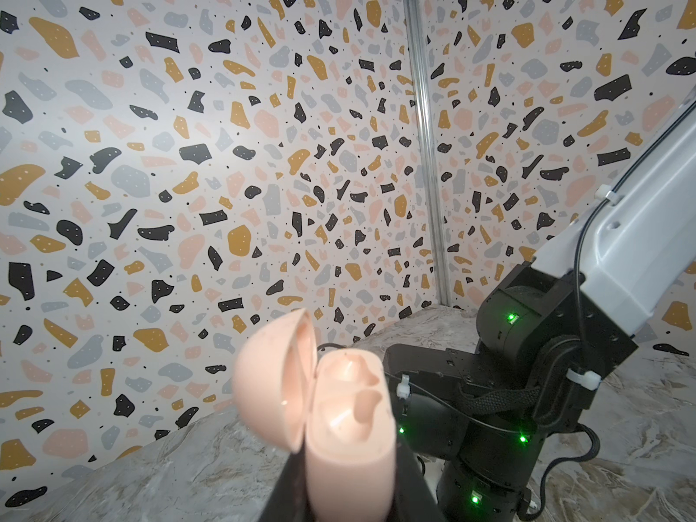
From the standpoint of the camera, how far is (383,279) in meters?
0.903

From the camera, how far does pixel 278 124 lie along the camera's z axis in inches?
27.57

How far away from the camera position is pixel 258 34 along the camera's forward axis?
26.24 inches

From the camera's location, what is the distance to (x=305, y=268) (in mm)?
762

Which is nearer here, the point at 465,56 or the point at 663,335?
the point at 663,335

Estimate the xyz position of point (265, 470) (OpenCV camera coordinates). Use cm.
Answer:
(-13.0, 30.8, 44.7)

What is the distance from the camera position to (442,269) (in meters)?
1.012

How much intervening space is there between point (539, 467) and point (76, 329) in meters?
0.764

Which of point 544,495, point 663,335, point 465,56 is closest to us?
point 544,495

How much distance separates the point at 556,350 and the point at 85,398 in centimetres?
72.5

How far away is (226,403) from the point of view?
0.662 meters

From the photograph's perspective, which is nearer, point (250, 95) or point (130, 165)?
point (130, 165)

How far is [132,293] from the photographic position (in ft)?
1.840

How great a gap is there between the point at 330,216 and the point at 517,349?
0.647 meters

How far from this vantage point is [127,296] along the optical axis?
0.556 m

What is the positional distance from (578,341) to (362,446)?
6.87 inches

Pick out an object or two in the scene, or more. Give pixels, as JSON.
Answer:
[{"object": "open pink charging case", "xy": [343, 429]}]

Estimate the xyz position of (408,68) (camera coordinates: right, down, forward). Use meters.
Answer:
(0.181, -0.537, 0.907)
